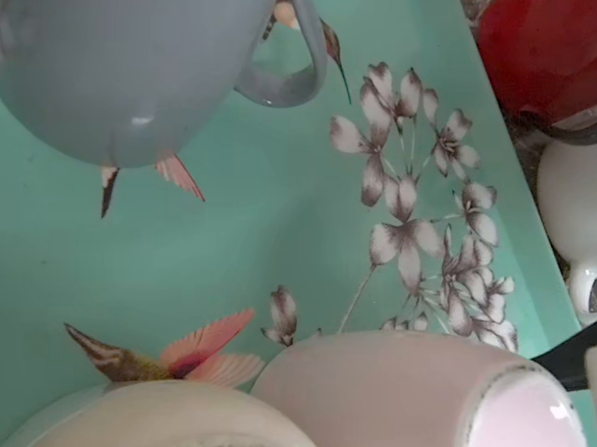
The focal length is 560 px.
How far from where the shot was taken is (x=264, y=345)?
225mm

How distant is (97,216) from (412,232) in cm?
14.8

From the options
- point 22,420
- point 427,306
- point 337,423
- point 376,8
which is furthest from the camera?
point 376,8

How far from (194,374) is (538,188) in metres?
0.23

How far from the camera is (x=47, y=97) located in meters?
0.18

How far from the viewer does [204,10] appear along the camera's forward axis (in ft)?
0.46

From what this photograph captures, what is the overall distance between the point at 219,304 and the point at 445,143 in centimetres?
15.8

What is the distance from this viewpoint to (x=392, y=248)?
26.9 cm

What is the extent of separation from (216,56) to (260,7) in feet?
0.06

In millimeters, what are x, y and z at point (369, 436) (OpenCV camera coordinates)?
(19, 54, 147)

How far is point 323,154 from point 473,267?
0.10 m

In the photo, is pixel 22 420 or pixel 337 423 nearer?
pixel 337 423

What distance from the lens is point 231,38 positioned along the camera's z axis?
154 millimetres

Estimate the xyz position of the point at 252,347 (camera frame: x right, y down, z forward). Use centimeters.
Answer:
(-1.7, 4.7, 22.3)

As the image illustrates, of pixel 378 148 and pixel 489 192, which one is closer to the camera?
pixel 378 148

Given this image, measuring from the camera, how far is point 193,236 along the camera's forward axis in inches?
8.74

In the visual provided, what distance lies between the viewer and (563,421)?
0.15 meters

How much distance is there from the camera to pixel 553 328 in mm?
310

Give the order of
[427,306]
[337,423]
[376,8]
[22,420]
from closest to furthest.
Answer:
[337,423]
[22,420]
[427,306]
[376,8]

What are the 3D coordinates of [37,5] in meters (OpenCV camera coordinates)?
(-0.068, -0.053, 0.155)

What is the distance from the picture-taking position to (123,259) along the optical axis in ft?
0.68

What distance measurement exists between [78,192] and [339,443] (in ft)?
0.41
